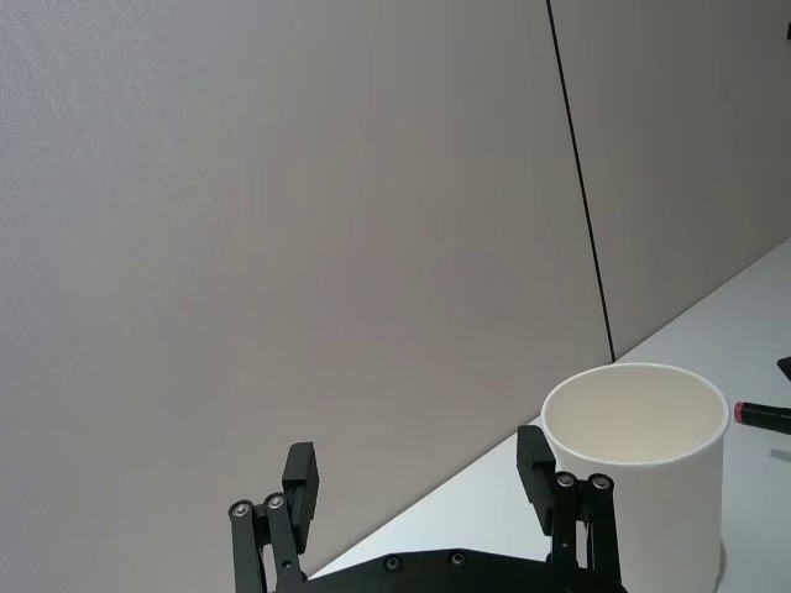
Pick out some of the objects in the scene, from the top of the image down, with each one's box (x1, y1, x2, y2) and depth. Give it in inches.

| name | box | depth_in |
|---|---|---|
| white cup | [541, 363, 729, 593] | 10.7 |
| black marker | [734, 402, 791, 435] | 14.0 |

